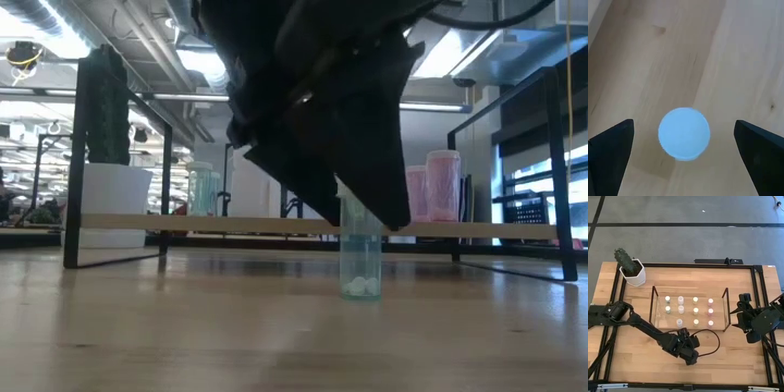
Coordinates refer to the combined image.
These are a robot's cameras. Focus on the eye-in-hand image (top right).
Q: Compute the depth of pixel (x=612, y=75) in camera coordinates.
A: 15.8 cm
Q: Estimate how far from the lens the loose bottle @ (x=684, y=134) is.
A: 9.1 cm
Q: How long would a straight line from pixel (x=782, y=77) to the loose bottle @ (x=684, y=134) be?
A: 12.1 cm
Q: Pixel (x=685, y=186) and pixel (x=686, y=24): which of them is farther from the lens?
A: pixel (x=686, y=24)
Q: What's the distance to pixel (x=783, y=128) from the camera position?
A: 15.6 cm
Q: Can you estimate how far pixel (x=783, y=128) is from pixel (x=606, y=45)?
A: 17.7 cm
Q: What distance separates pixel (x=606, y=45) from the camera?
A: 16.5 cm
